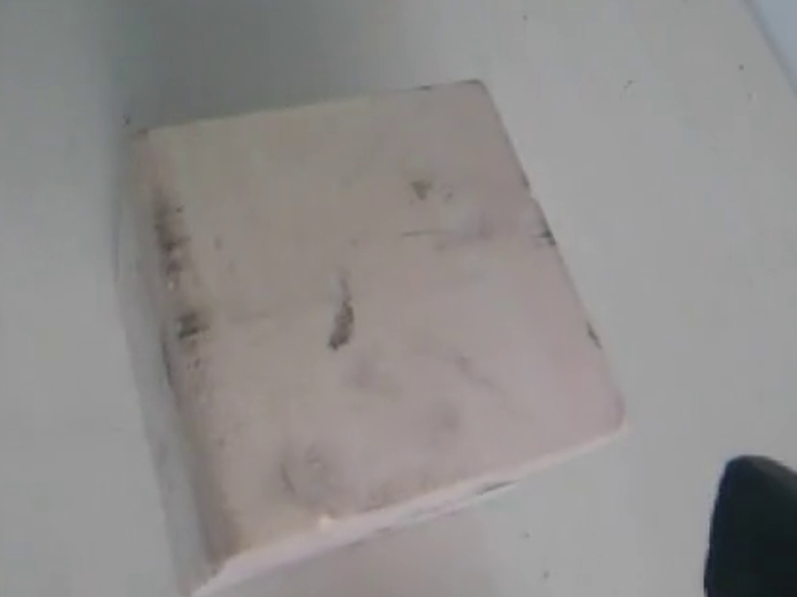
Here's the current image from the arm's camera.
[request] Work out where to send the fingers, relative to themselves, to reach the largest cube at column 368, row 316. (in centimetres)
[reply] right: 0.7 cm, up: 0.5 cm and forward: 5.0 cm
